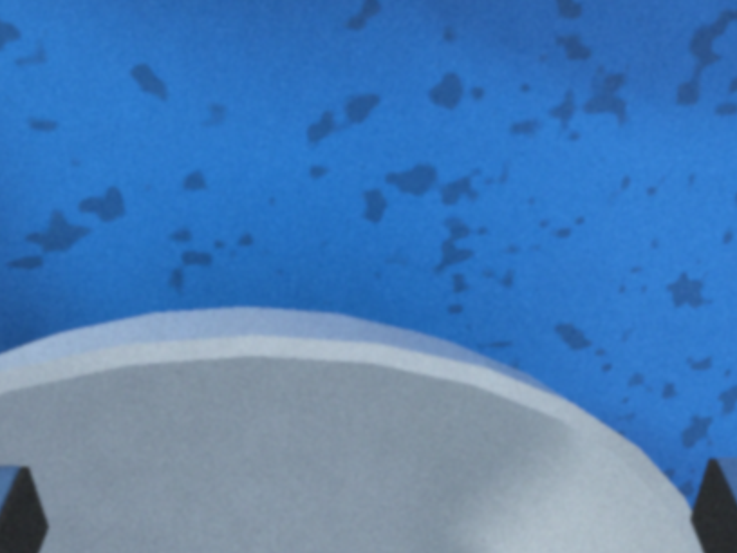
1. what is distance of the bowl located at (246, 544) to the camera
Somewhere near 0.182 m.
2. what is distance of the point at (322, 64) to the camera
Somewhere near 0.131 m.
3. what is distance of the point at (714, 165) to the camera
Somewhere near 0.152 m.
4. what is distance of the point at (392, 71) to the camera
Somewhere near 0.133 m.
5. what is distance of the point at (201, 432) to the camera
Somewhere near 0.163 m.
